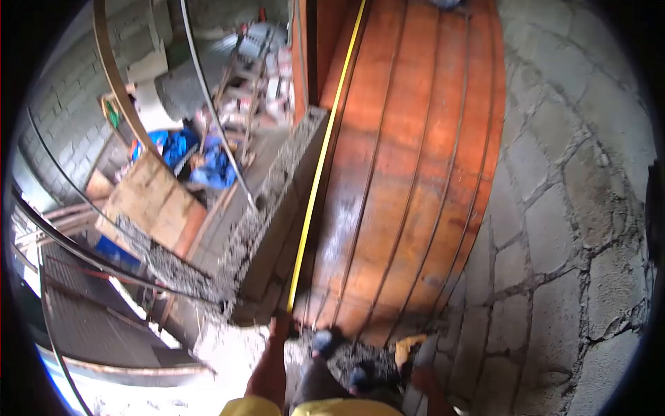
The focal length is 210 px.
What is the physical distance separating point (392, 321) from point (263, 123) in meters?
3.580

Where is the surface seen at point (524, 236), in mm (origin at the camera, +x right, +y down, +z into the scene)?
(684, 80, 553)

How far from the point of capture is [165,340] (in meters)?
1.976

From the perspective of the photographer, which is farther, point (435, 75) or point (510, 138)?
point (435, 75)

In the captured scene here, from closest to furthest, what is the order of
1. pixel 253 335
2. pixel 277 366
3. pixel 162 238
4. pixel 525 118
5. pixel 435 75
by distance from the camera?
pixel 277 366
pixel 525 118
pixel 435 75
pixel 253 335
pixel 162 238

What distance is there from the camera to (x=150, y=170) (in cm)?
155.3

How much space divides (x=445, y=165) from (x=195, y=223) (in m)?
2.586

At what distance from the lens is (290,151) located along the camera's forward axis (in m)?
0.737

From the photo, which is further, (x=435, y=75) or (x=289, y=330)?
(x=435, y=75)

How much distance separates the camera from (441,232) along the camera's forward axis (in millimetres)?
940

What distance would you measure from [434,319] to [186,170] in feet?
10.650

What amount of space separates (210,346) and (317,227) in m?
1.834

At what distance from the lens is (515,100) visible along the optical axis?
2.068ft

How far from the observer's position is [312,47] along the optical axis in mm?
680

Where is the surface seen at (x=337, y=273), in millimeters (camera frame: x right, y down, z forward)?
(1, 312, 1113)

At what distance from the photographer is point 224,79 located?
288.0 cm

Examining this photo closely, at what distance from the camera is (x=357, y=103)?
0.916m

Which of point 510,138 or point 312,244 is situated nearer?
point 510,138

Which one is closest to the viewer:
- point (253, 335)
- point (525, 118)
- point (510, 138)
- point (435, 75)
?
point (525, 118)

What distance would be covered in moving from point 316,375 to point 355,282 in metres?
0.546

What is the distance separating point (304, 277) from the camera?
1.181m

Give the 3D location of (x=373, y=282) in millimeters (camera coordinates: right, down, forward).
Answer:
(187, 354, 1060)

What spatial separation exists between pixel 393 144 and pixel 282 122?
3.167 m
